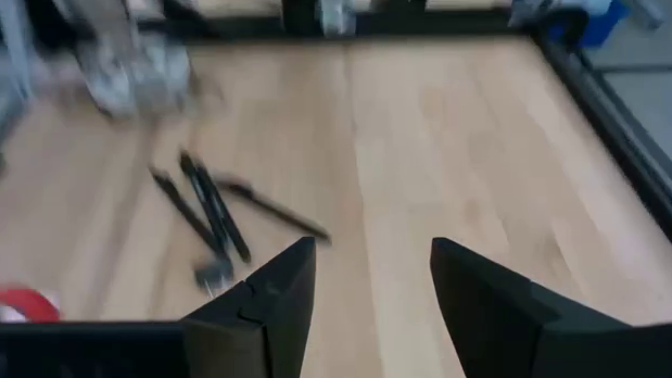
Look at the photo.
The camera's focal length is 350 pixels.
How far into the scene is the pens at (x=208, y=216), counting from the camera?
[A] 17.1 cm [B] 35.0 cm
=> B
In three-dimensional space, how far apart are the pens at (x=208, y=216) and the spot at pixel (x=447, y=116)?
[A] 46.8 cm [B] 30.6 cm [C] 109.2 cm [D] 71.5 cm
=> B
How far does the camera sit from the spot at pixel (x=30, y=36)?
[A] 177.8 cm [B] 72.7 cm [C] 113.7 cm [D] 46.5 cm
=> D
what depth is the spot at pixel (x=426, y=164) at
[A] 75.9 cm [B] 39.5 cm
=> B
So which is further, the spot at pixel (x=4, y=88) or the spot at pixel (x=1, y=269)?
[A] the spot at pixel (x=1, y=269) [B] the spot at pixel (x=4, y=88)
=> B
